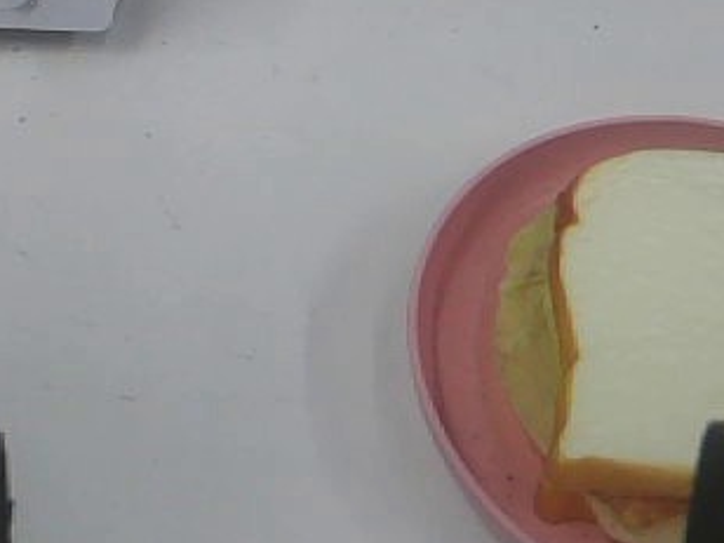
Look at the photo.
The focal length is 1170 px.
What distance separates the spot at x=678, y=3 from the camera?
22.0 in
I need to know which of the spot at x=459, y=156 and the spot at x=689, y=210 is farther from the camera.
the spot at x=459, y=156
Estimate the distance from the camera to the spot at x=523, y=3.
22.0 in
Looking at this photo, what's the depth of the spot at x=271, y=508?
15.4 in
